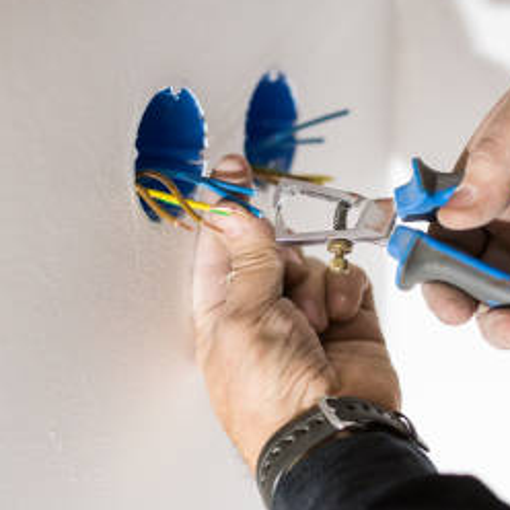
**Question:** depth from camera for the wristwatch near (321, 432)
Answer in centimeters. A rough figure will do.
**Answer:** 46 cm

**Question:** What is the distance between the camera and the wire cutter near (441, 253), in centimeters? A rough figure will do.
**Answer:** 50 cm

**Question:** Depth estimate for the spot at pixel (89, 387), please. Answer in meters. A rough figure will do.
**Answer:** 0.45 m

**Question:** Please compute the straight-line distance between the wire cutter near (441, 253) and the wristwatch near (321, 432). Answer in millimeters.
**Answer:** 99 mm

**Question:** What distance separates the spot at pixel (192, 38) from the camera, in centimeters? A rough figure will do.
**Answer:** 49 cm

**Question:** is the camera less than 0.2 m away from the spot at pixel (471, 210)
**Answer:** Nope

